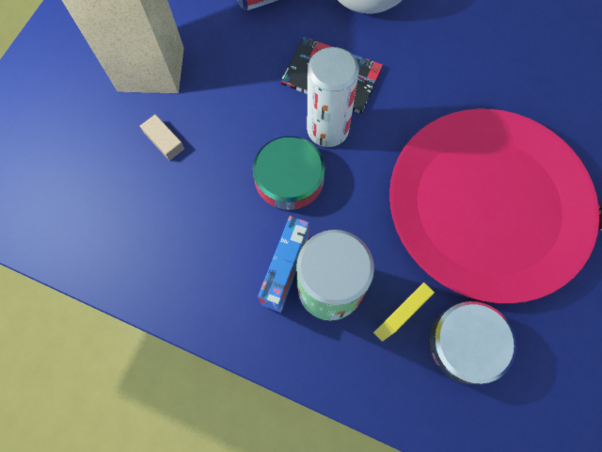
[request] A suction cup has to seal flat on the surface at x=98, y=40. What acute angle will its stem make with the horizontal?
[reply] 0°
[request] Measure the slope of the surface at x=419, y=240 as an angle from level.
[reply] 23°
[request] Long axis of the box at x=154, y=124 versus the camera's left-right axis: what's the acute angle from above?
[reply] 48°
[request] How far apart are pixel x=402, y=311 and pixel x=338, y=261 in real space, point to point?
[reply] 7.7 centimeters
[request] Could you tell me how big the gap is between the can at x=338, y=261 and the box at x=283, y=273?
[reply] 0.7 centimeters
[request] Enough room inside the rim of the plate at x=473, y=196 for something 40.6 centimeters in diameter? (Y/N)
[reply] N
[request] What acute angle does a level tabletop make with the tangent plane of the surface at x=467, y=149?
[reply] 0°
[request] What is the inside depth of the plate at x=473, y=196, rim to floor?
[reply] 1.5 centimeters
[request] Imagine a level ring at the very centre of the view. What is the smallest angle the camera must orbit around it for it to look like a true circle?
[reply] 18°
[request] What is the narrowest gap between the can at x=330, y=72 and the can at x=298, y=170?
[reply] 1.4 centimeters
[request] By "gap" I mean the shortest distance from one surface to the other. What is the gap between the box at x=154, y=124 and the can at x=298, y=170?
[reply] 9.6 centimeters
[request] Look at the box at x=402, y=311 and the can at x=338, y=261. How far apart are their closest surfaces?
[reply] 3.2 centimeters
